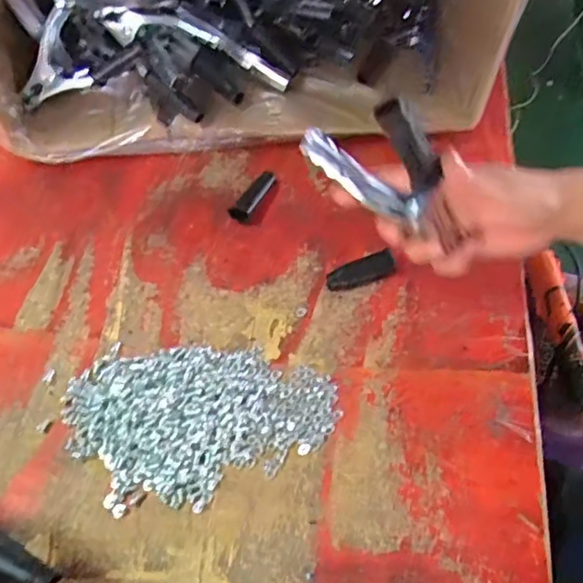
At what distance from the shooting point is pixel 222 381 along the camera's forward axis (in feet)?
1.46

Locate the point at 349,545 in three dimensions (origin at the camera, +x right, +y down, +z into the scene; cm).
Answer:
(4.2, 18.3, 38.7)

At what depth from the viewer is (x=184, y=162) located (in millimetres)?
582

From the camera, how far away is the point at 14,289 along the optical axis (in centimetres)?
51.2

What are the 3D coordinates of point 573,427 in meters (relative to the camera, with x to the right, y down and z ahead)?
(0.395, 0.190, 0.737)

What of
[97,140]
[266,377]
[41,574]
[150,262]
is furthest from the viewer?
[97,140]

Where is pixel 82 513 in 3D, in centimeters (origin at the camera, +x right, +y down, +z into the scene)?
(-15.1, 16.2, 40.7)

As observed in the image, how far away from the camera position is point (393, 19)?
67.3 cm

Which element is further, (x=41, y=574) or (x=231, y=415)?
(x=231, y=415)

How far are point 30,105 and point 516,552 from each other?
59.7 centimetres

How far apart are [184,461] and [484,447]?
0.23 m

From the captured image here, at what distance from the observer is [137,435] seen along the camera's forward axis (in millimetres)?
424

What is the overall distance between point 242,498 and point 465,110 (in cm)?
46.0

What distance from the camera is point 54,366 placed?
18.32 inches

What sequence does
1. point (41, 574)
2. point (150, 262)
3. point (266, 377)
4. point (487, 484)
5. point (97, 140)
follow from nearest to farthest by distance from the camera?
point (41, 574)
point (487, 484)
point (266, 377)
point (150, 262)
point (97, 140)

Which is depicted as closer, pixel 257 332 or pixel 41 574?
pixel 41 574

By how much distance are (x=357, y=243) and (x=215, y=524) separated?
27.7cm

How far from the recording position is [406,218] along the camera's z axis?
0.38 meters

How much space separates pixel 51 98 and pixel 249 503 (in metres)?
0.45

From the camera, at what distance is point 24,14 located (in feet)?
1.80

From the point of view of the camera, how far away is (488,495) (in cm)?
39.9

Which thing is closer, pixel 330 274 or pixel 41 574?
pixel 41 574

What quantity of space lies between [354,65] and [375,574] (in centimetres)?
51.1
